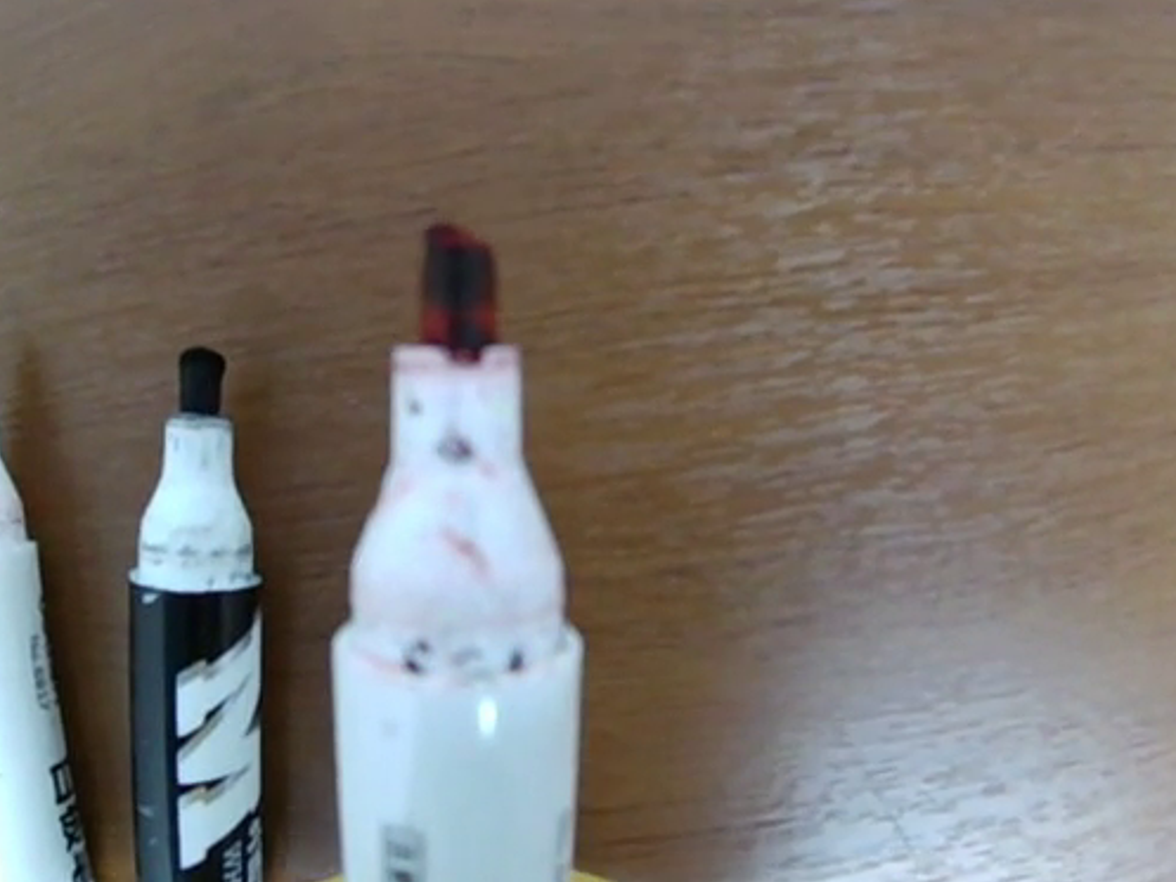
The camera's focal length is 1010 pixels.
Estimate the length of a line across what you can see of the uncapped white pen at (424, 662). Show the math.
Actual size ≈ 1.5 cm
Opposite edges: (332, 662), (583, 662)
Size in pixels = 583 − 332 = 251 px
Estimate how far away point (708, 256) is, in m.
0.109
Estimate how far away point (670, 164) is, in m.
0.109
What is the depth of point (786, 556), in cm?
10.8
